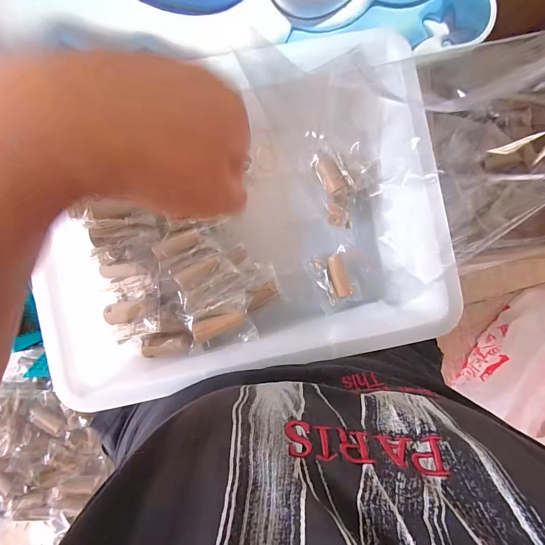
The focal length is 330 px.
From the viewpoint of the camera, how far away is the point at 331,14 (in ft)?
1.097

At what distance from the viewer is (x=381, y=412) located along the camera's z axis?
20.4 cm

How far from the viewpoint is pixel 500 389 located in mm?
698

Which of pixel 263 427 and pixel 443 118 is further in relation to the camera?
pixel 443 118

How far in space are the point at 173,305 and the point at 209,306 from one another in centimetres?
3.8

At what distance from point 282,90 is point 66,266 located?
279 millimetres

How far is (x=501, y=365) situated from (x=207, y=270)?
686mm

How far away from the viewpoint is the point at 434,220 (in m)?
0.311

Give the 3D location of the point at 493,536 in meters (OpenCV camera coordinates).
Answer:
(0.100, 0.119, 0.151)

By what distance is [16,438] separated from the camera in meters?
0.551

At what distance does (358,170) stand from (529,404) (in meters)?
0.808

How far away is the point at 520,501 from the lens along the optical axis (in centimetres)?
15.9

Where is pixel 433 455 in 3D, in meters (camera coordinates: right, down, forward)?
(0.087, 0.099, 0.181)

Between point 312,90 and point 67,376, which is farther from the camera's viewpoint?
point 312,90

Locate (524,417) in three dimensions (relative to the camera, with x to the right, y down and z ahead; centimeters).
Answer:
(61.8, 35.6, 82.0)

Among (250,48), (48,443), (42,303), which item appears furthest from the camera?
(48,443)

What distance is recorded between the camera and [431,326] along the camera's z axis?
0.988 feet

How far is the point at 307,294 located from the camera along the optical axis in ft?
1.323

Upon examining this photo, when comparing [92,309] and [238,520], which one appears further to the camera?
[92,309]

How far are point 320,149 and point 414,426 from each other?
0.287m

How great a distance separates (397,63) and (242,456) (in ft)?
1.133

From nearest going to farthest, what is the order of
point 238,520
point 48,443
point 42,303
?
point 238,520, point 42,303, point 48,443

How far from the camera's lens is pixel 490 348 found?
802 mm
